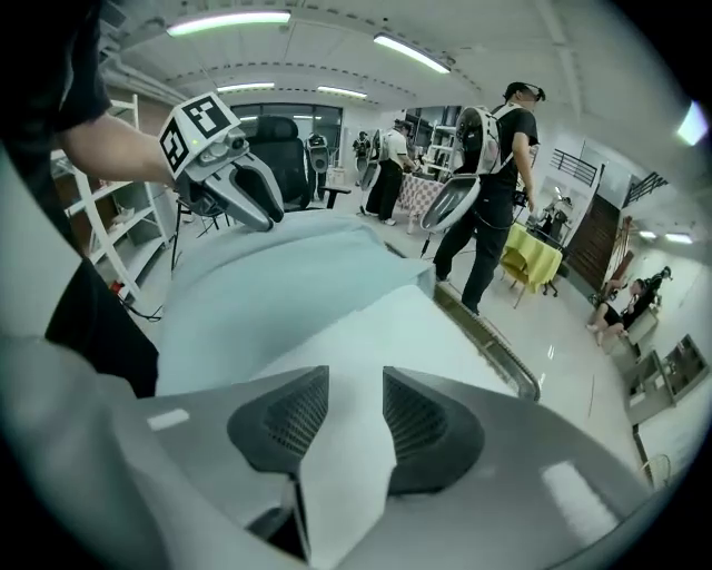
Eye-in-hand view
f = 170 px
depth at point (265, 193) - 0.7 feet
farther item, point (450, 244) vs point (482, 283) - Point (450, 244)
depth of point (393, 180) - 7.1 feet
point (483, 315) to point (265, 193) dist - 5.6 feet
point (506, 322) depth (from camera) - 4.1 feet
